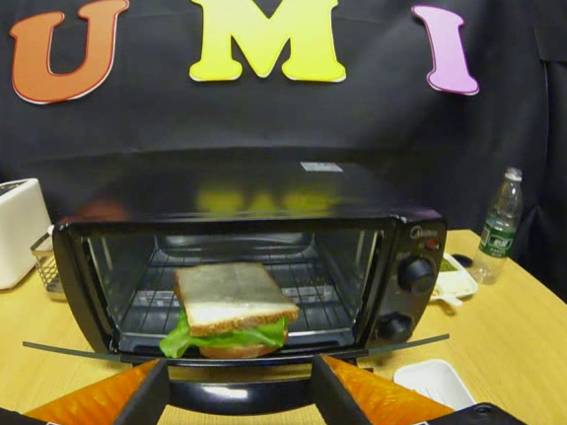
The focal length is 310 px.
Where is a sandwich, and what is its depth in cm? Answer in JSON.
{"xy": [237, 313], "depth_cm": 27.8}
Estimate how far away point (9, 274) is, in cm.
39.7
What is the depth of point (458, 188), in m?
0.66
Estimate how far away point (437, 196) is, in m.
0.67
